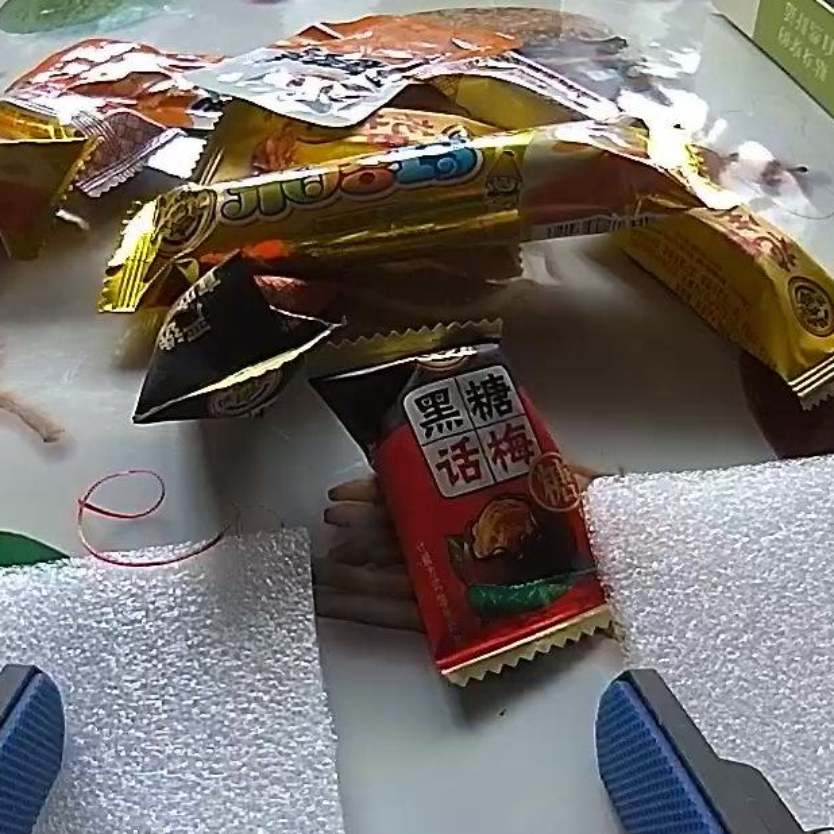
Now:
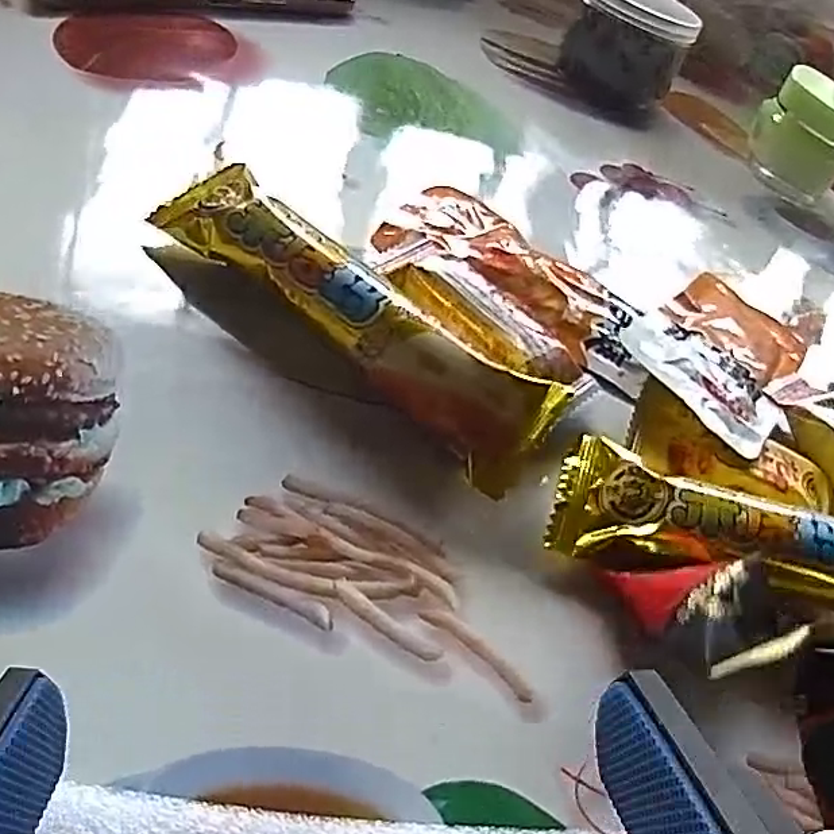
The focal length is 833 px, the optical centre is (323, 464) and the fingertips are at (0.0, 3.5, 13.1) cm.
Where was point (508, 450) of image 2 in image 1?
[40, 213]
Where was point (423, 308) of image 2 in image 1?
out of view
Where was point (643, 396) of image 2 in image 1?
[221, 121]
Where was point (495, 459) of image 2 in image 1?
[28, 226]
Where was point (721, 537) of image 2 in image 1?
[290, 214]
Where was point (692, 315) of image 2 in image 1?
[323, 42]
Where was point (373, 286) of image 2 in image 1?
out of view
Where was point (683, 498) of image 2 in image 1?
[233, 192]
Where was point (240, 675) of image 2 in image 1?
out of view
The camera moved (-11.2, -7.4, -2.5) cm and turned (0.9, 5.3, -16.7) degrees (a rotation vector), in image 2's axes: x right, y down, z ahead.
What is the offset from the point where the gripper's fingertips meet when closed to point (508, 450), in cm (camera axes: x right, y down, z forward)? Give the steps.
Same point in image 1: (40, 213)
Lens distortion: significant, but it mostly cancels in the depth
Without the rotation = (40, 213) rotated by (-0.9, -5.3, 16.7) degrees = (40, 135)
Disparity in x = 40 - 508 = -468 px
Pixels from centre = 40 - 323 = -283 px
Depth = (focal length * move right - pixels from centre * move ahead) / disparity = (833 * (-11.2) - (-283) * (-2.5)) / (-468) = (-9329.6 - 707.5) / (-468) = -10037.1 / (-468) = 21.4 cm
Right of the camera = (x - centre x) * depth / focal length = (508 - 323) * 21.4 / 833 = 4.8 cm
Down from the camera = (y - centre y) * depth / focal length = (450 - 464) * 21.4 / 833 = -0.4 cm
From the fingertips = (right, down, depth) - fingertips = (4.8, -0.4, 21.4) - (0.0, 3.5, 13.1) = (4.8, -3.9, 8.3) cm
Between the fingers? no
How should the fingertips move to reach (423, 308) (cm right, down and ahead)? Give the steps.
Same point in image 1: out of view, so can't triangulate
Depth ~ 23.8 cm
Right of the camera = (x - centre x) * depth / focal length = (423 - 323) * 23.8 / 833 = 2.9 cm
Down from the camera = (y - centre y) * depth / focal length = (308 - 464) * 23.8 / 833 = -4.5 cm
From the fingertips = (right, down, depth) - fingertips = (2.9, -4.5, 23.8) - (0.0, 3.5, 13.1) = (2.9, -8.0, 10.7) cm
Between the fingers? no
